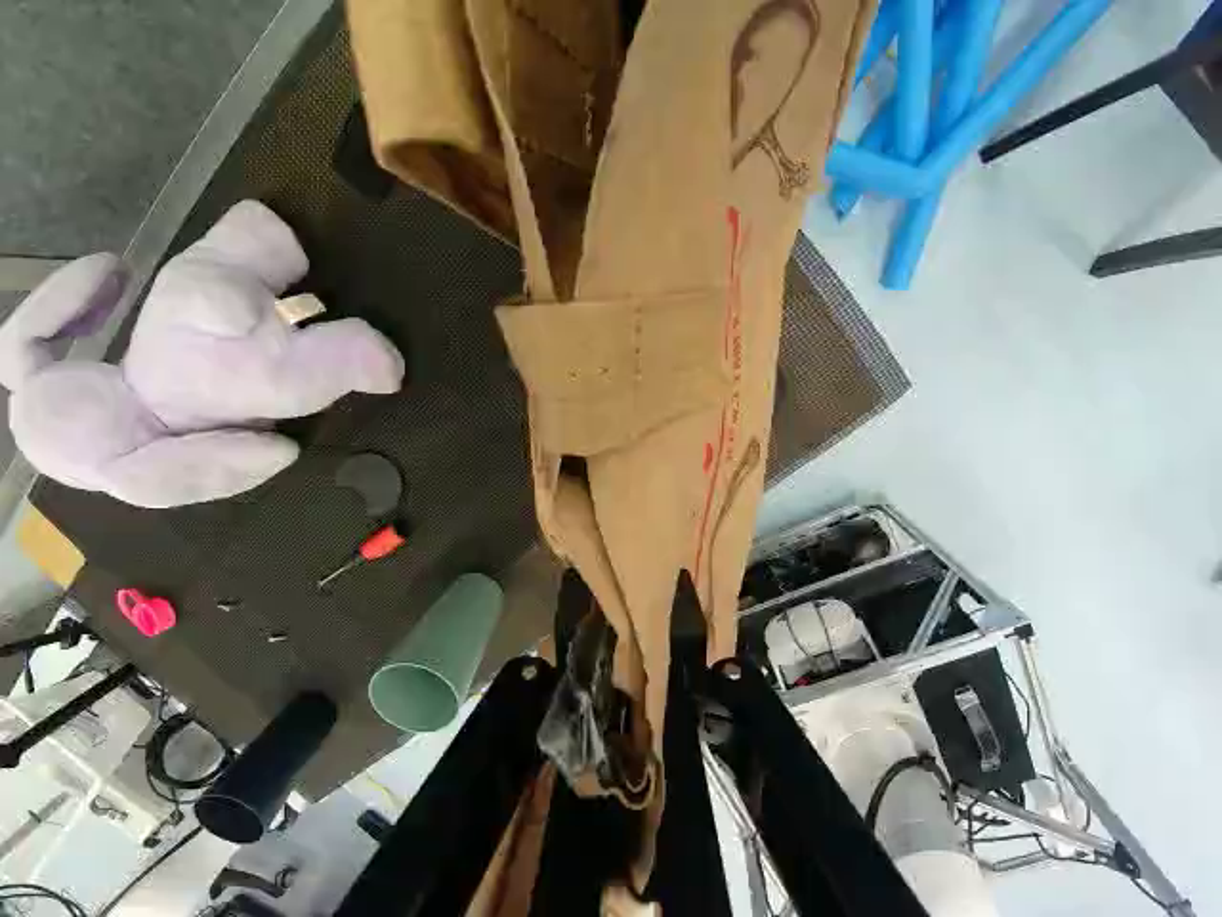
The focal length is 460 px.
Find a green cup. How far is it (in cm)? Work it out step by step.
Pixel: (409, 692)
Endpoints: (413, 628), (472, 677)
Size in the image = √((472 - 413)² + (677 - 628)²) = 77 px
Real size ≈ 7.8 cm
Distance = focal length × real size / size in the image = 460 × 7.8 / 77 = 46.6 cm
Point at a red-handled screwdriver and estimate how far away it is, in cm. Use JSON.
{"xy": [384, 543], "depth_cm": 55.2}
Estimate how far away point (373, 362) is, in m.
0.45
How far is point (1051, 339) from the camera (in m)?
1.00
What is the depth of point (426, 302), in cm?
47.4
